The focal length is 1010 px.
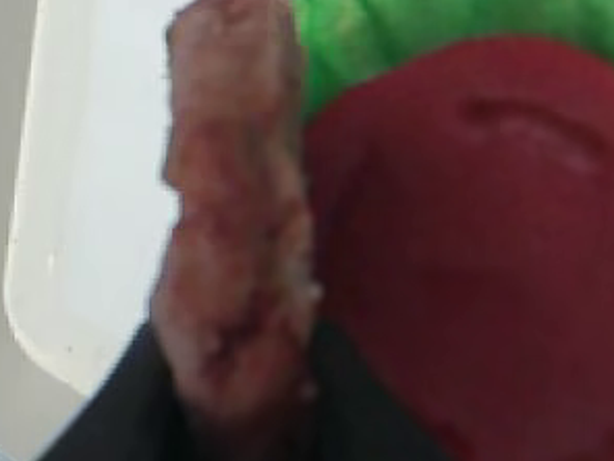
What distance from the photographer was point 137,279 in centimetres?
24.1

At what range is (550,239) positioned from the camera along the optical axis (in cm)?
15.3

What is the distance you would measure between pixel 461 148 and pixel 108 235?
113 millimetres

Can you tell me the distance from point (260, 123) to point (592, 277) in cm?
6.8

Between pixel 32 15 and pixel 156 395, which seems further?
pixel 32 15

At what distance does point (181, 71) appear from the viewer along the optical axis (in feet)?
0.36

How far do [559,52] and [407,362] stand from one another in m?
0.06

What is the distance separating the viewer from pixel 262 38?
113 millimetres

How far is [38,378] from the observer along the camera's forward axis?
26.4 cm

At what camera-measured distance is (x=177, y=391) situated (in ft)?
0.32

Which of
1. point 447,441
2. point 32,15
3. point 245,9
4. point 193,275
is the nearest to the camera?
point 193,275

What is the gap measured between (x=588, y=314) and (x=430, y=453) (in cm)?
7.0

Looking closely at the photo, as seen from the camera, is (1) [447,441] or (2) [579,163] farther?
(1) [447,441]

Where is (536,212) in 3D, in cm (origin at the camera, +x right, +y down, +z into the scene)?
(3.4, -0.3, 15.3)

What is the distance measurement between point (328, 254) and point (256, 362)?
0.08 meters

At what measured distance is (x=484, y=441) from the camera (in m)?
0.17

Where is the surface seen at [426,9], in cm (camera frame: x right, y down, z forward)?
(1.9, -3.6, 16.5)

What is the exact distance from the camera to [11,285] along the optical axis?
0.27 meters

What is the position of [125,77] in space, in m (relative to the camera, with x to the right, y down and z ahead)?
(-0.042, -0.035, 0.229)

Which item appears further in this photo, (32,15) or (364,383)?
(32,15)

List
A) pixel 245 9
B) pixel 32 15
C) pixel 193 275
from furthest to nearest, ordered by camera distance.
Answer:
pixel 32 15
pixel 245 9
pixel 193 275

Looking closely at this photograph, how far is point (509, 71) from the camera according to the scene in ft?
0.49
